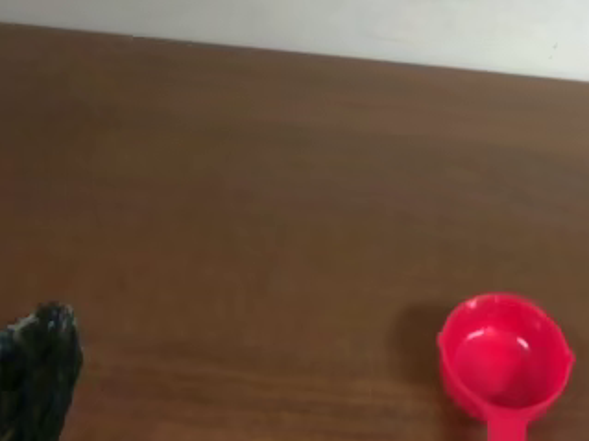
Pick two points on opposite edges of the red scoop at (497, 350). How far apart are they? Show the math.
True span ~ 6.4 cm
Edge pixels: (469, 299), (536, 418)
Span in pixels = sqrt((536 - 469)**2 + (418 - 299)**2) = 137 px
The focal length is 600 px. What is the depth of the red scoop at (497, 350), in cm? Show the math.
Distance from the camera = focal length * true span / span in pixels = 600 * 6.4 / 137 = 28.0 cm
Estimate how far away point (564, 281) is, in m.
0.352
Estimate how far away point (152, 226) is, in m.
0.366
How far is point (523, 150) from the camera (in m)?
0.481
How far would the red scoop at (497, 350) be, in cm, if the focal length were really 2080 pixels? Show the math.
Distance from the camera = focal length * true span / span in pixels = 2080 * 6.4 / 137 = 97.2 cm
